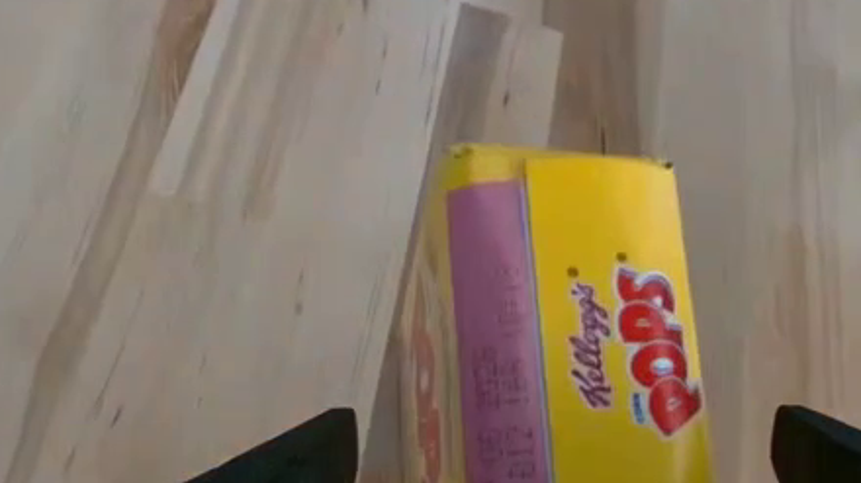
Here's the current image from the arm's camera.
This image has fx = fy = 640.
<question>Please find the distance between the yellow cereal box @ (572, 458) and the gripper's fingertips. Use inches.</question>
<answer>0.9 in.</answer>
